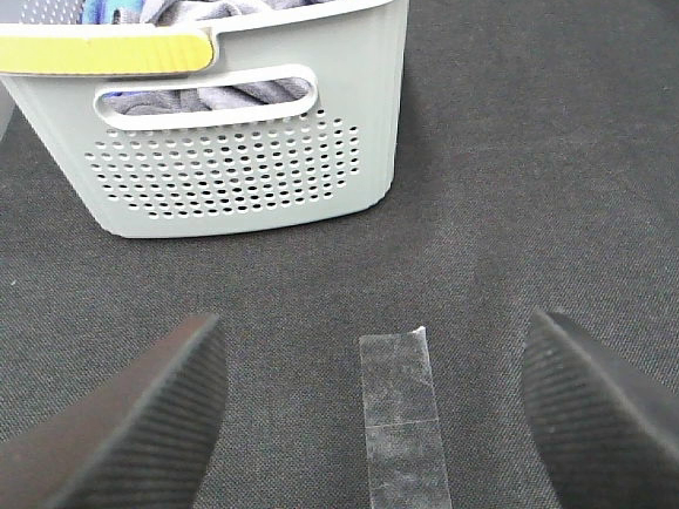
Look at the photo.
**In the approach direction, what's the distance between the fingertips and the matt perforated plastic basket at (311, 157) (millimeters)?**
The matt perforated plastic basket at (311, 157): 265 millimeters.

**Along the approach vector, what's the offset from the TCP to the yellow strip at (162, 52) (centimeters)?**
Approx. 19.5 centimeters.

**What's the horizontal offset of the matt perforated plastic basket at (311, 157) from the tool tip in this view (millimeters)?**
37 millimeters left or so.

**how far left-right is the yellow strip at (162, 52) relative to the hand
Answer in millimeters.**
From here, 101 millimeters left.

